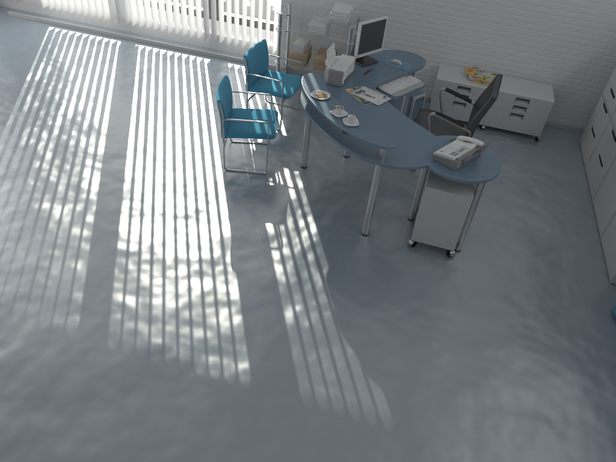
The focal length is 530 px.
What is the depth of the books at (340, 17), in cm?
578.1
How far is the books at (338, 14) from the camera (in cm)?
575.9
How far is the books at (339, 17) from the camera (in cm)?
577.5
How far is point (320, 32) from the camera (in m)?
5.951
